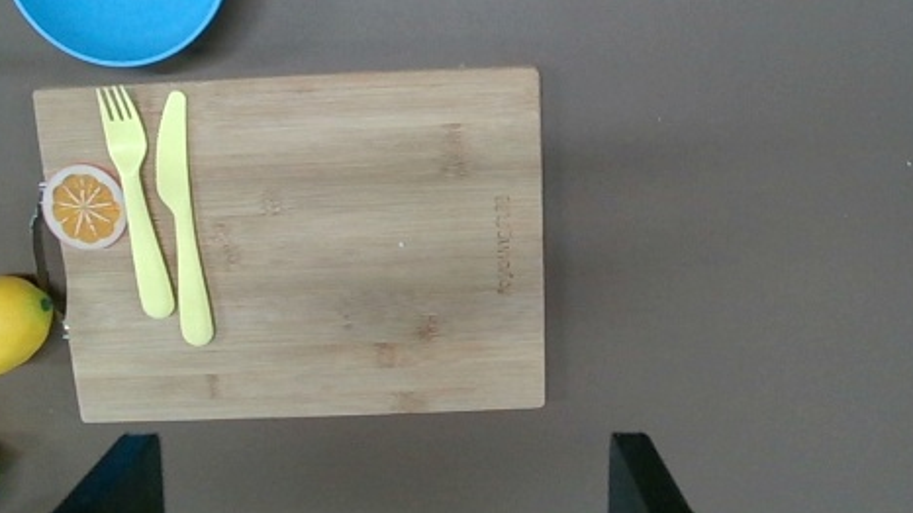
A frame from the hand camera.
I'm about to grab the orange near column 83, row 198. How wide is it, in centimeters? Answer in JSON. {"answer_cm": 5.4}
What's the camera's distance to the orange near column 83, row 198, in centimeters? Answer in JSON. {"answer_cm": 49.8}
